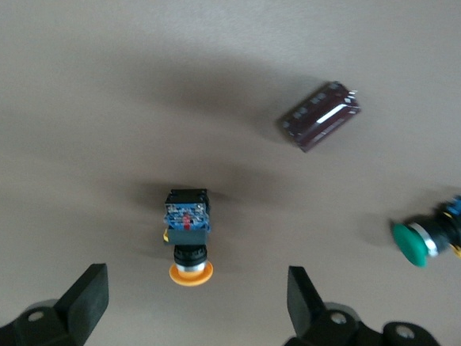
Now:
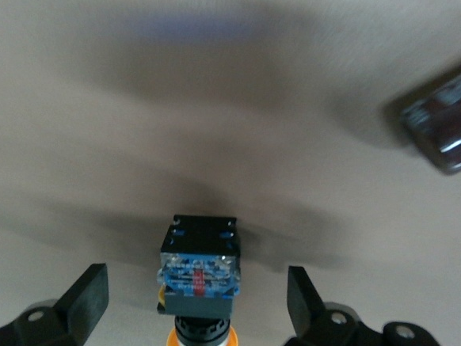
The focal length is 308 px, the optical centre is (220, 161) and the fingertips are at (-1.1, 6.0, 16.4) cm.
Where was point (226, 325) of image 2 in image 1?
[204, 252]
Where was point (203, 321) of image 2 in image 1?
[190, 248]
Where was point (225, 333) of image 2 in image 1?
[203, 257]
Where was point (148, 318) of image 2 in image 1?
[157, 263]
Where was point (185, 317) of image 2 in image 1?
[180, 245]
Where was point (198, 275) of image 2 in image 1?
[185, 216]
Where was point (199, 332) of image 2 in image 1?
[188, 254]
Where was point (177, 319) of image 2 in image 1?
[175, 249]
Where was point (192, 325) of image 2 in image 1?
[184, 251]
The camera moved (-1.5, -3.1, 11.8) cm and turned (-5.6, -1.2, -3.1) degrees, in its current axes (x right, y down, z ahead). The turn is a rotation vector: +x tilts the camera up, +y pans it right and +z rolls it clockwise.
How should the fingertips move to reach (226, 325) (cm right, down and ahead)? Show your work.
Same point in image 1: (204, 252)
Lens distortion: small
Without the rotation = (204, 252) rotated by (5.6, 1.2, 3.1) degrees = (207, 219)
Shift in y = 219 - 325 = -106 px
Pixels from centre = 219 - 161 = 58 px
Depth = (focal length * move down - pixels from centre * move ahead) / shift = (308 * (-3.1) - 58 * 11.8) / (-106) = (-954.8 - 684.4) / (-106) = -1639.2 / (-106) = 15.5 cm
Right of the camera = (x - centre x) * depth / focal length = (226 - 220) * 15.5 / 308 = 0.3 cm
Down from the camera = (y - centre y) * depth / focal length = (325 - 161) * 15.5 / 308 = 8.3 cm
From the fingertips = (right, down, depth) - fingertips = (0.3, 8.3, 15.5) - (-1.1, 6.0, 16.4) = (1.4, 2.3, -0.9) cm
Between the fingers? no
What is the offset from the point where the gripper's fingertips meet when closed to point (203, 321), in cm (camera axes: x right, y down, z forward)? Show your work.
Same point in image 1: (190, 248)
Lens distortion: small
Without the rotation = (190, 248) rotated by (5.6, 1.2, 3.1) degrees = (193, 215)
Shift in y = 215 - 321 = -106 px
Pixels from centre = 215 - 161 = 54 px
Depth = (focal length * move down - pixels from centre * move ahead) / shift = (308 * (-3.1) - 54 * 11.8) / (-106) = (-954.8 - 637.2) / (-106) = -1592 / (-106) = 15.0 cm
Right of the camera = (x - centre x) * depth / focal length = (203 - 220) * 15.0 / 308 = -0.8 cm
Down from the camera = (y - centre y) * depth / focal length = (321 - 161) * 15.0 / 308 = 7.8 cm
From the fingertips = (right, down, depth) - fingertips = (-0.8, 7.8, 15.0) - (-1.1, 6.0, 16.4) = (0.3, 1.8, -1.4) cm
Between the fingers? maybe
